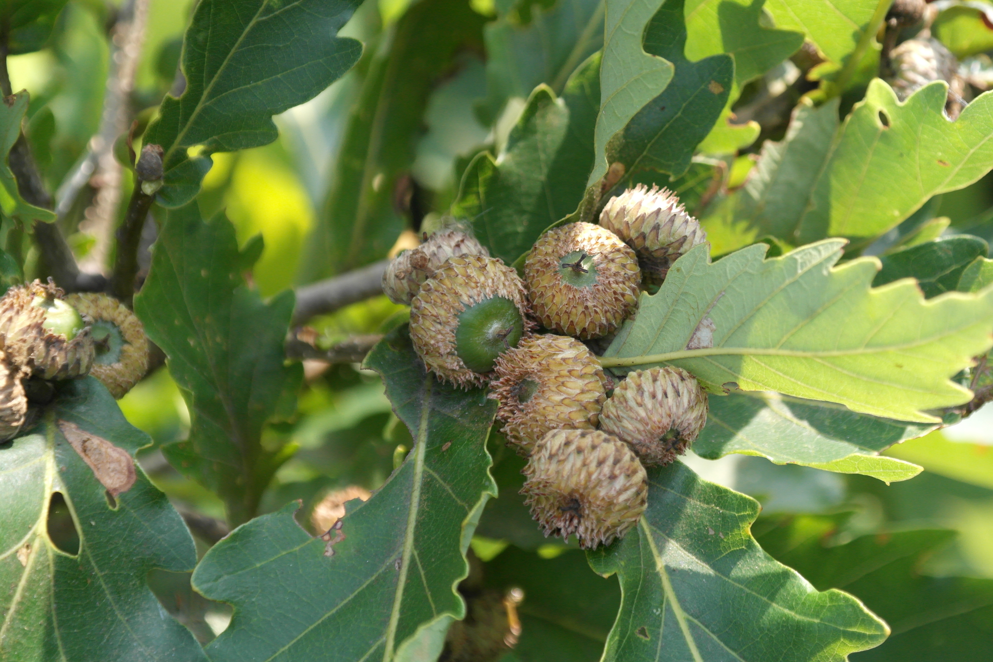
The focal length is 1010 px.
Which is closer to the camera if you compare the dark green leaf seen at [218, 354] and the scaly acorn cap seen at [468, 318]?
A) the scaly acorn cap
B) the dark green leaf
A)
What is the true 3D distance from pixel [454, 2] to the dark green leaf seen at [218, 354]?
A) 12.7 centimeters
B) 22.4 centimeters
A)
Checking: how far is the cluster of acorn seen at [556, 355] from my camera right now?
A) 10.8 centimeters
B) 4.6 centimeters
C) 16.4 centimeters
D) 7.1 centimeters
C)
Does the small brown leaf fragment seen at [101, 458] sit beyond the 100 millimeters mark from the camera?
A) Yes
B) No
A)
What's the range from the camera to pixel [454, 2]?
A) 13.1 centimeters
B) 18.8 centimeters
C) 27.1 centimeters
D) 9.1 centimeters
C)
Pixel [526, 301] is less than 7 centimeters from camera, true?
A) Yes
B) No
B)
